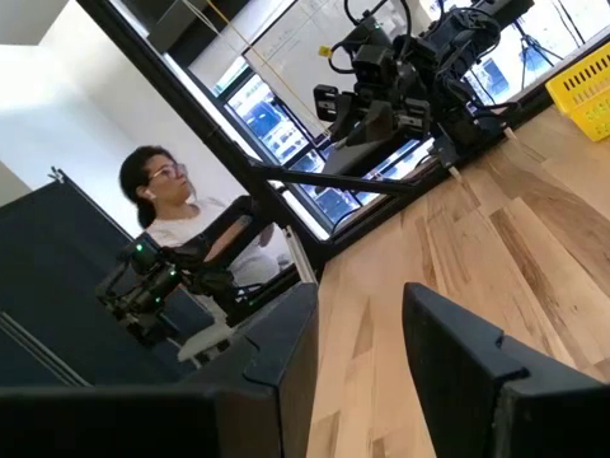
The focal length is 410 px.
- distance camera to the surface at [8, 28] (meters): 2.38
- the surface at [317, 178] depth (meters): 0.78
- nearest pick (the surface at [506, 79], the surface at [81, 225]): surface at [81, 225]
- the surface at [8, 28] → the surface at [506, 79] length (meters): 2.76
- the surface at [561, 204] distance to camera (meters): 0.43
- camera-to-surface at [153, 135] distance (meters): 2.75
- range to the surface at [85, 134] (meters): 2.52
